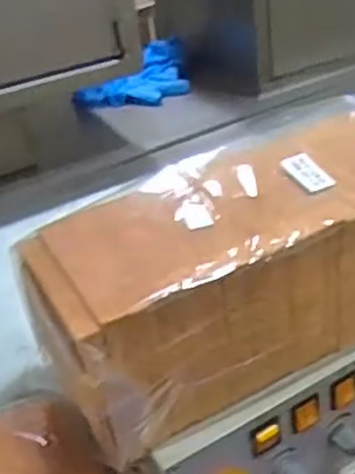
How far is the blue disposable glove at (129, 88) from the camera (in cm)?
82.2
